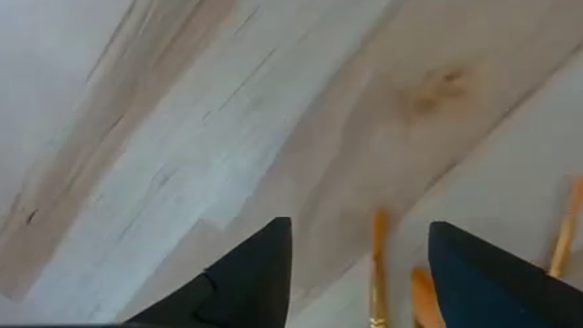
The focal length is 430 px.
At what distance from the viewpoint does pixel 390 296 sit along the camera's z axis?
129mm

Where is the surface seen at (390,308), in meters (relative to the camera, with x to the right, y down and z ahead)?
(0.031, 0.045, 0.131)

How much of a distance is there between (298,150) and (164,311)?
0.057m

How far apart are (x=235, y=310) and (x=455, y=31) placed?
2.93 inches

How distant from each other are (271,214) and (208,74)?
0.042 meters

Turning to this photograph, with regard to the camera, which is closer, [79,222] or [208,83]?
[208,83]

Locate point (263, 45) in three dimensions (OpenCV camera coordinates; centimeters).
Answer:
(-0.6, -2.7, 10.0)

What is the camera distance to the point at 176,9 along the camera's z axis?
9.9cm

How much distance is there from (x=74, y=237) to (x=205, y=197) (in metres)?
0.044

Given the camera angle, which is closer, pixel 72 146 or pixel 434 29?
pixel 434 29

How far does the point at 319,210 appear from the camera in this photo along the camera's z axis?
0.119m

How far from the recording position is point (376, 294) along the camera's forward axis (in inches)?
5.08

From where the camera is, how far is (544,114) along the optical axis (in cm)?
9.9

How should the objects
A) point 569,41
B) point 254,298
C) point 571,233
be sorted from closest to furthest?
point 254,298 → point 569,41 → point 571,233

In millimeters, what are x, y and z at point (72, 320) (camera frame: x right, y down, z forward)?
(-74, 53, 149)

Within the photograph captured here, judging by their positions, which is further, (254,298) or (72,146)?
(72,146)

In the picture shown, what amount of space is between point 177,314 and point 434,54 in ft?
0.248

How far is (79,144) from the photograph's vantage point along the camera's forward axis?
0.386 feet

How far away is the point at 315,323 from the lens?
0.138 metres

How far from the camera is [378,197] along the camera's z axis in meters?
0.115

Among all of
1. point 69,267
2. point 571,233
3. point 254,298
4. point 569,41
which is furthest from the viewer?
point 69,267

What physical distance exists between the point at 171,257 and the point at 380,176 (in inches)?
2.66

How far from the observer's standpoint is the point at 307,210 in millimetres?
119
